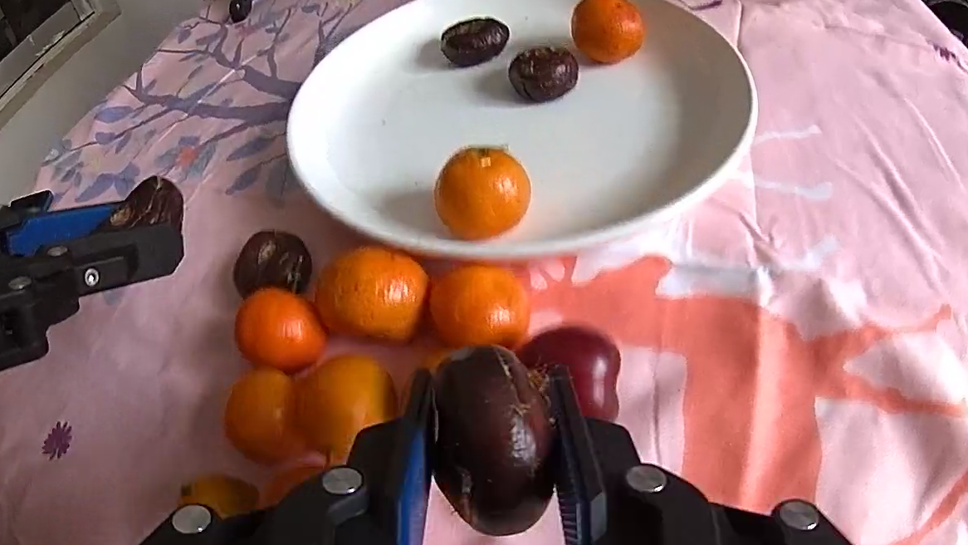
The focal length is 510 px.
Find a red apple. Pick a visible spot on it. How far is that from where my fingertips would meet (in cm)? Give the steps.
Where the fingertips would meet: pixel (499, 395), depth ~ 12.9 cm
Red apple: pixel (583, 351), depth ~ 15.5 cm
Forward = object depth - fingertip depth = 15.5 - 12.9 = 2.6 cm
Right of the fingertips ~ 2.6 cm
Down from the fingertips ~ -0.7 cm
Total distance = sqrt(forward**2 + right**2 + down**2) = sqrt(2.6**2 + 2.6**2 + (-0.7)**2) = 3.7 cm
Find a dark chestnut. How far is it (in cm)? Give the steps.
Location: (541, 73)
Edges: (509, 74), (578, 74)
Size in pixels = 578 - 509 = 69 px
Physical size ~ 3.9 cm
Distance = focal length * physical size / size in pixels = 510 * 3.9 / 69 = 28.8 cm
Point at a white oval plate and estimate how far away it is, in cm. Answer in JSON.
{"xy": [657, 130], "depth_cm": 25.6}
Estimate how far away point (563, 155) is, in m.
0.254
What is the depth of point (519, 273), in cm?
21.9
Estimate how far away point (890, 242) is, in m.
0.193
